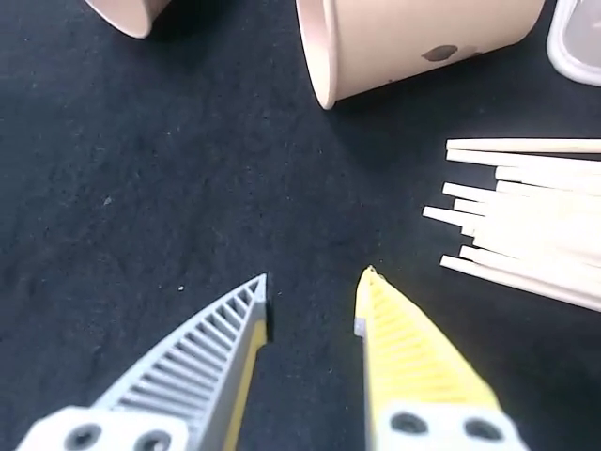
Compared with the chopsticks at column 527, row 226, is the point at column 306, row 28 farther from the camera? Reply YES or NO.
YES
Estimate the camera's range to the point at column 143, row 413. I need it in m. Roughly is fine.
approx. 0.08 meters
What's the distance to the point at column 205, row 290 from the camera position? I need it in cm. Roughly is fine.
approx. 18 centimeters
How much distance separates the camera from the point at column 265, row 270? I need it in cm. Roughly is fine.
approx. 18 centimeters
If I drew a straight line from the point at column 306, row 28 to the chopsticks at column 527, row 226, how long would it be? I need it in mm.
approx. 131 millimeters
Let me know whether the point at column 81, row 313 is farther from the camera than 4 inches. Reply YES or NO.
YES
